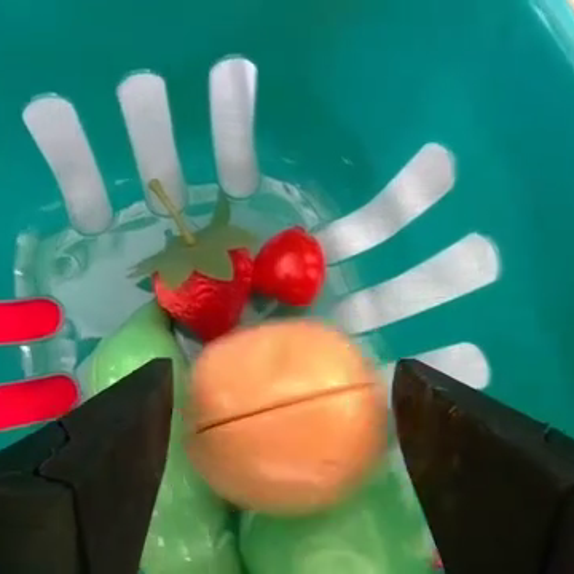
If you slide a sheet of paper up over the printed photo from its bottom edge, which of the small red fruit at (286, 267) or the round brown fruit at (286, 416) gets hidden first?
the round brown fruit
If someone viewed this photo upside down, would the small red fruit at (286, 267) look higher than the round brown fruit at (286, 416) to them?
no
